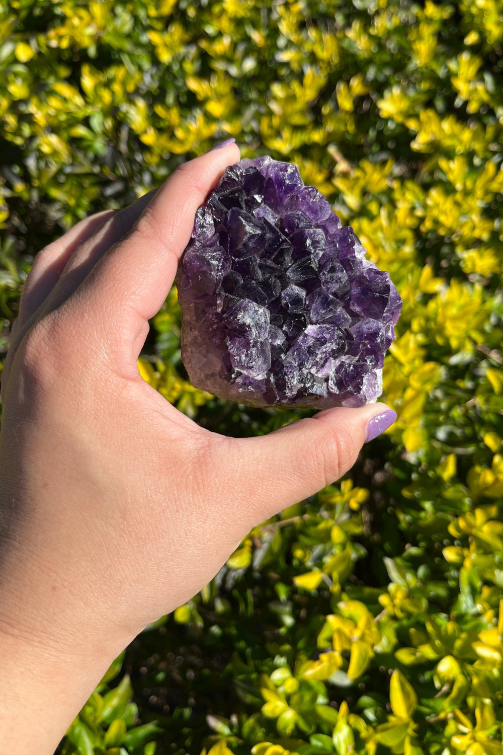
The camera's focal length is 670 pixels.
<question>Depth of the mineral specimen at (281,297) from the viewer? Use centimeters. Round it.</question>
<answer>21 cm</answer>
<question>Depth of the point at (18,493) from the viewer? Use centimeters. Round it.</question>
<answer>18 cm</answer>
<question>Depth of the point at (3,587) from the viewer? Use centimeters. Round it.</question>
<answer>18 cm</answer>
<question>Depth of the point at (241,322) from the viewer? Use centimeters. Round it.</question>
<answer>20 cm</answer>
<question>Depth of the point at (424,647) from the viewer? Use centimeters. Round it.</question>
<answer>21 cm</answer>
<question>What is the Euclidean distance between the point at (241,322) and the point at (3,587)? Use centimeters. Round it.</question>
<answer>10 cm</answer>
